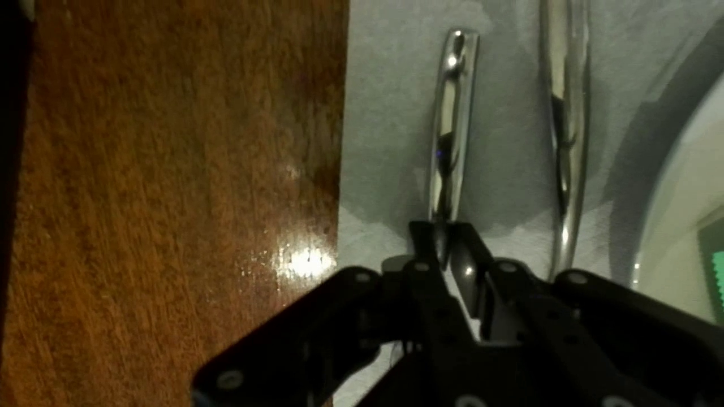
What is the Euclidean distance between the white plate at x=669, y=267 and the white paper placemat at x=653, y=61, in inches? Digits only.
3.1
